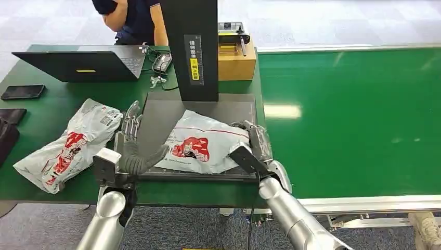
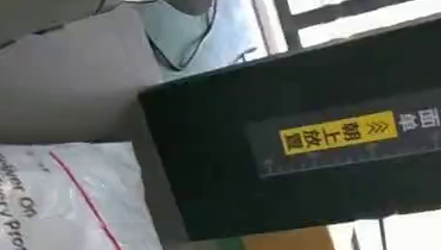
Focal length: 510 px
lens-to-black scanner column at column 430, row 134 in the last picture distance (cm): 37.4
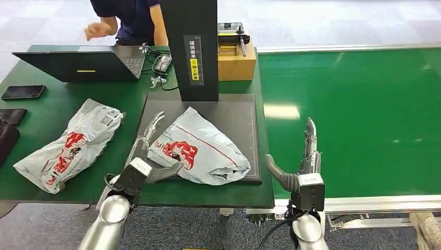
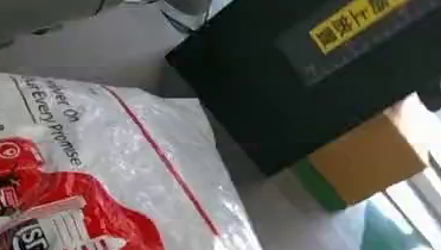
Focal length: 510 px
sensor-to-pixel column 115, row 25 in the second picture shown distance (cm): 47.5
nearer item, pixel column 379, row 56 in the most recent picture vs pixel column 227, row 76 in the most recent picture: pixel column 379, row 56 in the most recent picture
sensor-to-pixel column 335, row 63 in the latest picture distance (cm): 41.8
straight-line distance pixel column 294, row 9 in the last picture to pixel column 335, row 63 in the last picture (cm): 5.7
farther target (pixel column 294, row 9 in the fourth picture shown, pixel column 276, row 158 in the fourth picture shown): pixel column 276, row 158 in the fourth picture shown
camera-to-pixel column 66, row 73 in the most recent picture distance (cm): 37.1
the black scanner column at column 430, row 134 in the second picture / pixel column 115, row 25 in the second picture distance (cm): 29.1
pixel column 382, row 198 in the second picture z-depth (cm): 40.9
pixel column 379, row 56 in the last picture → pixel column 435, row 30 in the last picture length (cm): 4.8
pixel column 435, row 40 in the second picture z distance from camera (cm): 35.1
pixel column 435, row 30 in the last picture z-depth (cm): 37.4
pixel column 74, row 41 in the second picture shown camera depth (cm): 41.6
